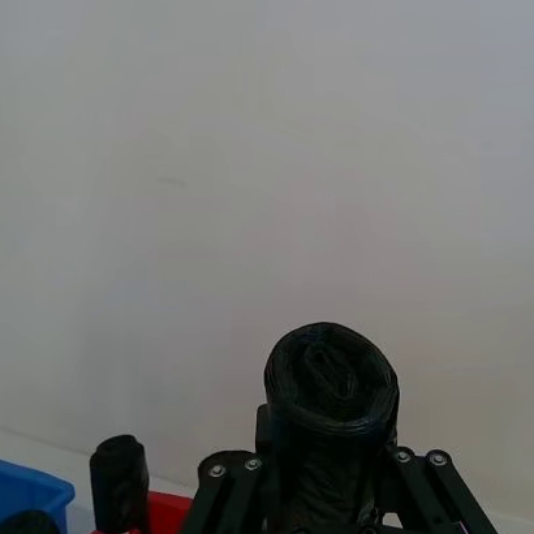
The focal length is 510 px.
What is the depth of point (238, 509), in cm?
12.6
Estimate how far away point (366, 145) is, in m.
0.433
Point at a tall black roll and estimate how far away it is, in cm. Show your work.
Position in the image: (330, 382)
Edge pixels: (272, 429), (397, 416)
Apparent span = √((397 − 272)² + (429 − 416)²) = 126 px
Actual span ≈ 3.4 cm
Depth = focal length × actual span / apparent span = 510 × 3.4 / 126 = 13.8 cm
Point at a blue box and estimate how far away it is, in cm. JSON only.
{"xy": [20, 487], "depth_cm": 48.8}
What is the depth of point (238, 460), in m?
0.143
